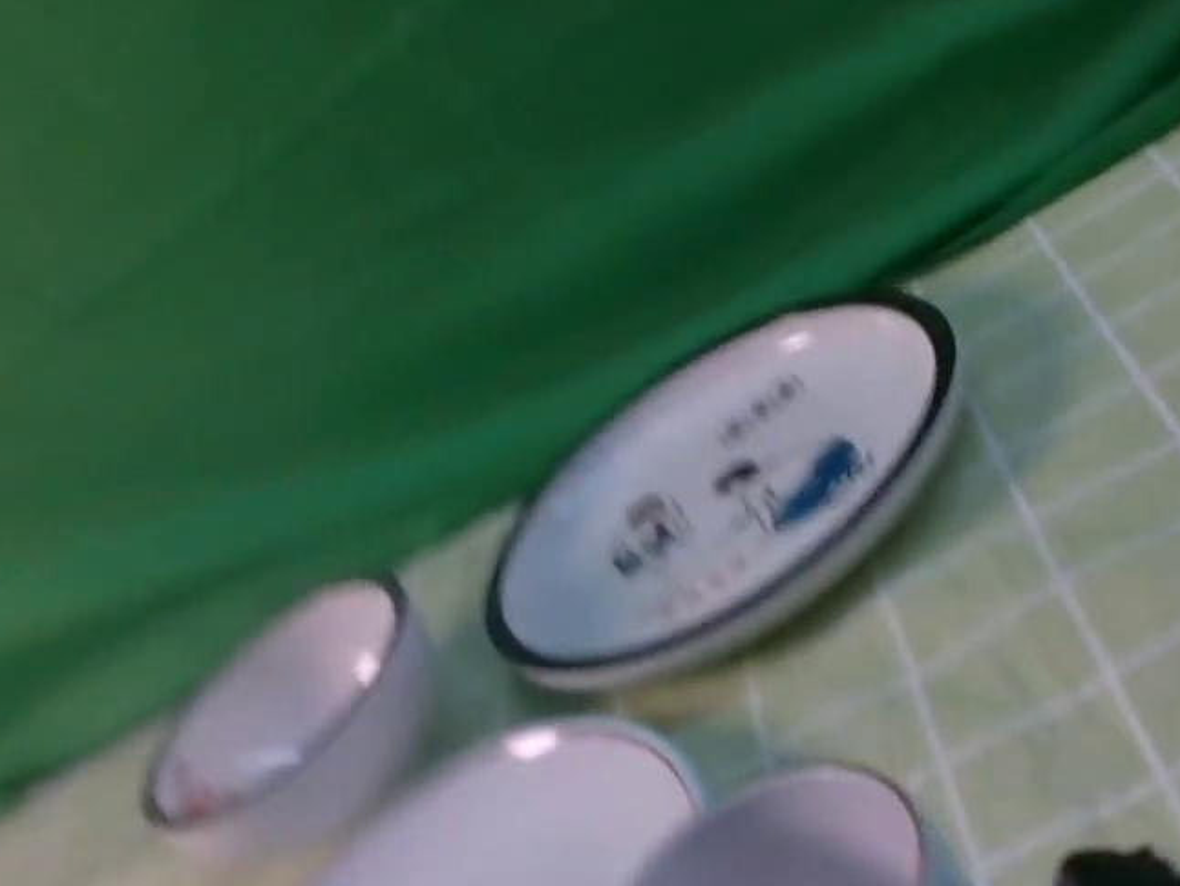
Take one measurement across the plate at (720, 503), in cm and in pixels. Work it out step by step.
Real size ≈ 18.8 cm
Edges: (512, 662), (948, 327)
Size in pixels = √((948 - 512)² + (662 - 327)²) = 550 px
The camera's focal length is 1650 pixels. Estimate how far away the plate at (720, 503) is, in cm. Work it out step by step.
Distance = focal length × real size / size in pixels = 1650 × 18.8 / 550 = 56.4 cm
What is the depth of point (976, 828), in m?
0.409
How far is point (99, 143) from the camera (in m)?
0.640
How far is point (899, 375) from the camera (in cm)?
58.0
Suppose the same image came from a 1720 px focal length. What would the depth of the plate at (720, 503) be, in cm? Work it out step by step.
Distance = focal length × real size / size in pixels = 1720 × 18.8 / 550 = 58.8 cm
